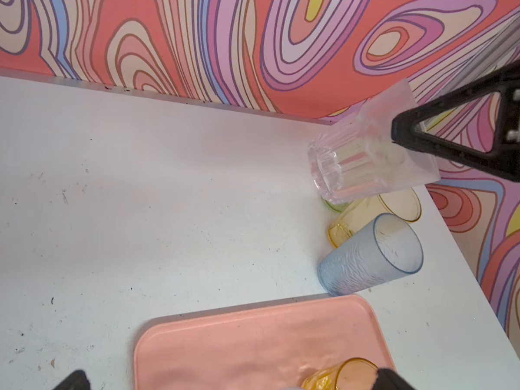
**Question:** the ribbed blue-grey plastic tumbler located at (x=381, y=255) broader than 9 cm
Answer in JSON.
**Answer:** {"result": false}

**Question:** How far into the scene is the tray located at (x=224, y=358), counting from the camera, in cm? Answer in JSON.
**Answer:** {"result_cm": 37.6}

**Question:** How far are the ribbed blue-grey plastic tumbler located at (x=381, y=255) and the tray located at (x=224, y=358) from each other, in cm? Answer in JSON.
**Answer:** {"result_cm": 23.4}

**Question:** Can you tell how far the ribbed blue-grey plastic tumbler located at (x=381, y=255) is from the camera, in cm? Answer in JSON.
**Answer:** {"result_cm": 37.1}

